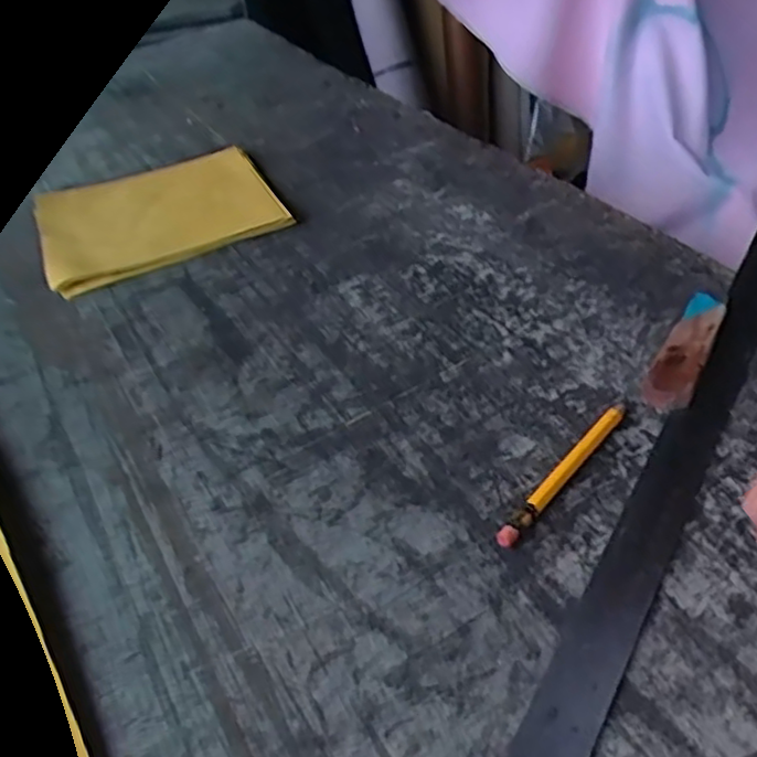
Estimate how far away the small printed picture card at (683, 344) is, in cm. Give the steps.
Edges: (711, 295), (657, 410)
True size across the line of sight ≈ 8.0 cm
Size in the image = √((711 − 657)² + (410 − 295)²) = 127 px
Focal length ≈ 710 px
Depth = focal length × true size ÷ size in the image = 710 × 8.0 ÷ 127 = 44.7 cm
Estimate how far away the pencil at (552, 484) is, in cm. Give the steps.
Edges: (623, 404), (499, 546)
True size across the line of sight ≈ 10.2 cm
Size in the image = √((623 − 499)² + (546 − 404)²) = 189 px
Depth = focal length × true size ÷ size in the image = 710 × 10.2 ÷ 189 = 38.3 cm
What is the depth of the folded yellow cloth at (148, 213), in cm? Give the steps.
Edges: (41, 251), (264, 178)
True size across the line of sight ≈ 22.0 cm
Size in the image = √((264 − 41)² + (251 − 178)²) = 235 px
Depth = focal length × true size ÷ size in the image = 710 × 22.0 ÷ 235 = 66.5 cm
